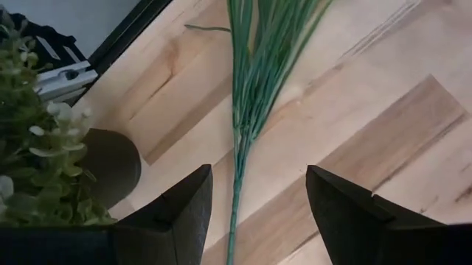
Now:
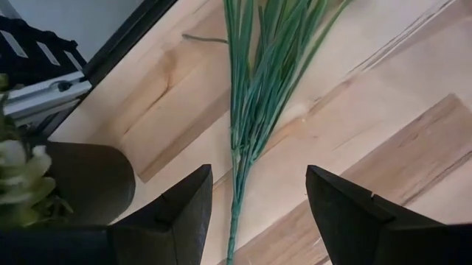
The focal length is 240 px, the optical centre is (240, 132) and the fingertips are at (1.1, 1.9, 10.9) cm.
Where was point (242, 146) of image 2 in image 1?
[242, 126]
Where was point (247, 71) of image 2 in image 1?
[247, 55]
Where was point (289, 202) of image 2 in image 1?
[287, 177]
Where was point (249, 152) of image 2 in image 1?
[249, 132]
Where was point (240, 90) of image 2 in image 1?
[241, 73]
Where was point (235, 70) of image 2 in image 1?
[237, 53]
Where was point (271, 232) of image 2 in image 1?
[271, 206]
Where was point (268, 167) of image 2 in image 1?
[267, 145]
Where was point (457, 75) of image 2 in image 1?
[435, 58]
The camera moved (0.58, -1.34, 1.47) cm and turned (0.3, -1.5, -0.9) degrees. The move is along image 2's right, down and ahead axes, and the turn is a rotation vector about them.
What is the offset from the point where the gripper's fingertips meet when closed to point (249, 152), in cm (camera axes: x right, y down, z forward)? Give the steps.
In image 1: (249, 132)
Lens distortion: small
Without the rotation = (249, 132) rotated by (-0.3, 1.5, 0.9) degrees = (255, 133)
Shift in y = 133 - 152 = -19 px
Pixels from centre = 133 - 132 = 1 px
Depth = (focal length × move down - pixels from centre × move ahead) / shift = (240 × (-1.34) - 1 × 1.47) / (-19) = (-321.6 - 1.47) / (-19) = -323.07 / (-19) = 17.0 cm
Right of the camera = (x - centre x) × depth / focal length = (249 - 240) × 17.0 / 240 = 0.6 cm
Down from the camera = (y - centre y) × depth / focal length = (152 - 132) × 17.0 / 240 = 1.4 cm
Offset = (right, down, depth) - fingertips = (0.6, 1.4, 17.0) - (1.1, 1.9, 10.9) = (-0.5, -0.5, 6.1) cm
Between the fingers? no
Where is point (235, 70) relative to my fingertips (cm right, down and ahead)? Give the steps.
In image 1: (237, 53)
Lens distortion: small, but the point shifts too little to triangulate reliably
Estimated depth ≈ 17.9 cm
Right of the camera = (x - centre x) × depth / focal length = (235 - 240) × 17.9 / 240 = -0.4 cm
Down from the camera = (y - centre y) × depth / focal length = (70 - 132) × 17.9 / 240 = -4.6 cm
Offset = (right, down, depth) - fingertips = (-0.4, -4.6, 17.9) - (1.1, 1.9, 10.9) = (-1.5, -6.5, 7.0) cm
Between the fingers? no
